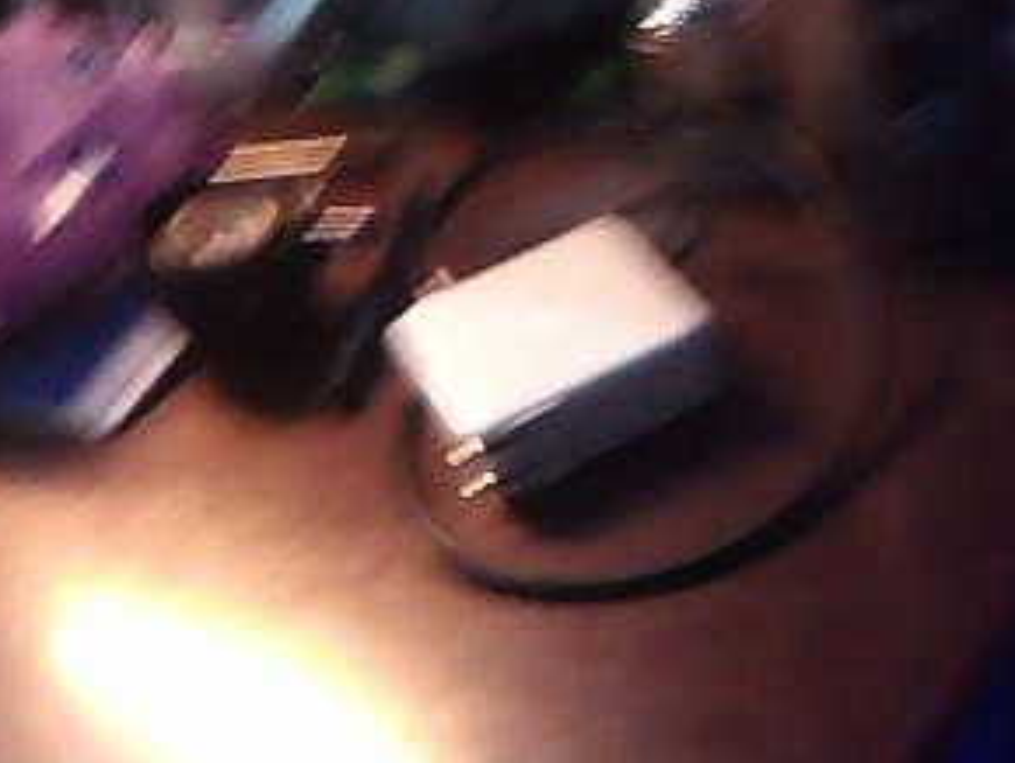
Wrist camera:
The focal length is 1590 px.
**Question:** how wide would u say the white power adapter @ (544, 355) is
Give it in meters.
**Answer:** 0.087 meters

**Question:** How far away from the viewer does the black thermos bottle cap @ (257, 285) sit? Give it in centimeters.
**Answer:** 54.1 centimeters

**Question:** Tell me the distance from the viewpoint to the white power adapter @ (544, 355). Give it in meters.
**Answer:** 0.461 meters

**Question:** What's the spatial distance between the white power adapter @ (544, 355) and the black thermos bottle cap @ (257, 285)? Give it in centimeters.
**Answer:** 13.1 centimeters

